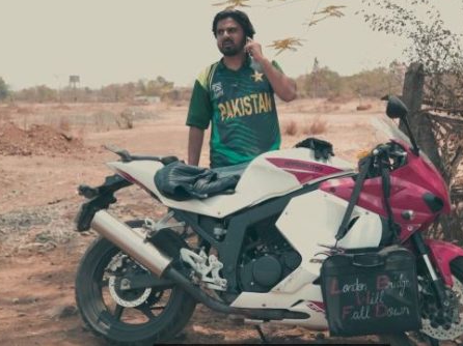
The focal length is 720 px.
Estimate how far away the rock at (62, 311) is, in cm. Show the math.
Endpoints: (50, 315), (77, 309)
Actual size: about 18.8 cm
Size in pixels = sqrt((77 - 50)^2 + (315 - 309)^2) = 28 px
Depth = focal length * actual size / size in pixels = 720 * 18.8 / 28 = 483.4 cm
